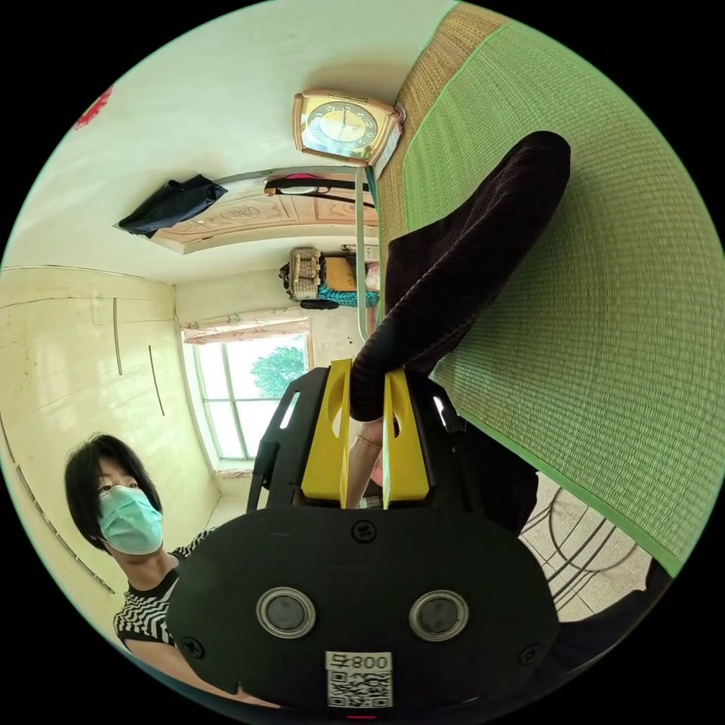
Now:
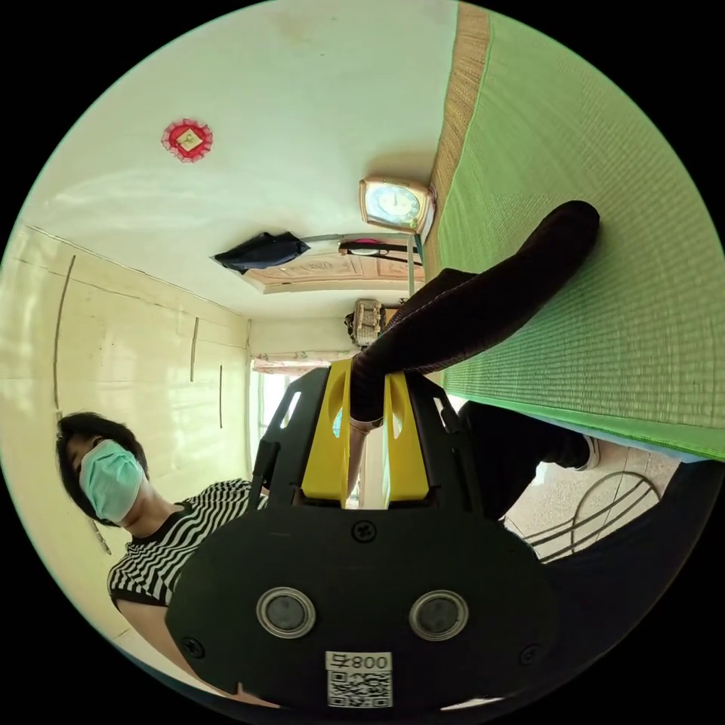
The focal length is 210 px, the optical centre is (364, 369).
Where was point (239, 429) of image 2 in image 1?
[183, 410]
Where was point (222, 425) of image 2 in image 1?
[164, 411]
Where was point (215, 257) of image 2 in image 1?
[119, 225]
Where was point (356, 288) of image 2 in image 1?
[290, 235]
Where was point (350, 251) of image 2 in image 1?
[280, 191]
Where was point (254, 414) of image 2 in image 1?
[195, 391]
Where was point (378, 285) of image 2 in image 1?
[317, 230]
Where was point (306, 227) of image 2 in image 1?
[220, 165]
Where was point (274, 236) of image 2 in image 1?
[182, 182]
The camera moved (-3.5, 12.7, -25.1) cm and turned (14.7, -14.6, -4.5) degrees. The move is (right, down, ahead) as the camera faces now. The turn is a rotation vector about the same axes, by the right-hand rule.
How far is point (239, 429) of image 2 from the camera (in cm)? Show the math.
In image 1: (183, 410)
Lens distortion: too large to triangulate
Depth ≈ 338.0 cm
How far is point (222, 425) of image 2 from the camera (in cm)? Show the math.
In image 1: (164, 411)
Lens distortion: too large to triangulate
Depth ≈ 295.1 cm
